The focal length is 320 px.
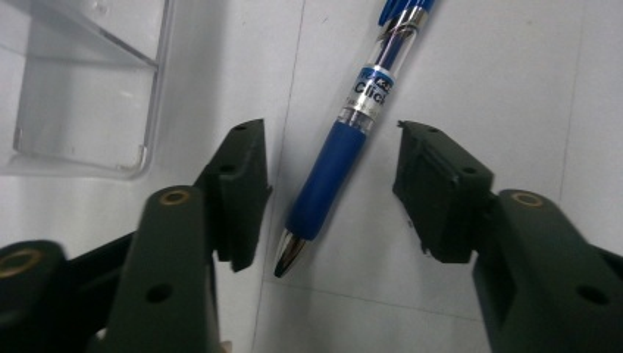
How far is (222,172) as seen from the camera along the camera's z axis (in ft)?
0.238

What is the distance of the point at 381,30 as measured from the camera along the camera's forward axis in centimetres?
10.6

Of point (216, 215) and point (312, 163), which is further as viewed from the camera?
point (312, 163)

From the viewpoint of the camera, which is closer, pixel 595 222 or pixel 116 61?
pixel 595 222

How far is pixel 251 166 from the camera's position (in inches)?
3.16

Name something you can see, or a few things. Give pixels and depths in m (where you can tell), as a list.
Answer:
- blue pen [338, 138]: 0.102 m
- clear plastic organizer [81, 88]
- white table sheet [515, 88]: 0.104 m

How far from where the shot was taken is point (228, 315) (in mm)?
114

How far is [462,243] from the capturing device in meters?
0.075

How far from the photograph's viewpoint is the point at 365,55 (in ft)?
0.365

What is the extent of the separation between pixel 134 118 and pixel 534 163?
14.2 centimetres

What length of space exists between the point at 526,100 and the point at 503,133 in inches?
0.51

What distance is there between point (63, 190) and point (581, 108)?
18.8 cm

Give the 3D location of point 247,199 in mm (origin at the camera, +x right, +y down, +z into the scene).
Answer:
(-15, 5, 76)

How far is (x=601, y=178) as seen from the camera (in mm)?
100

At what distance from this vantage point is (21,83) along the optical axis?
0.128 metres

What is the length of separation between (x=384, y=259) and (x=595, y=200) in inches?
2.71

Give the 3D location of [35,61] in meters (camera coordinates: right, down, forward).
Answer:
(-0.111, -0.046, 0.127)
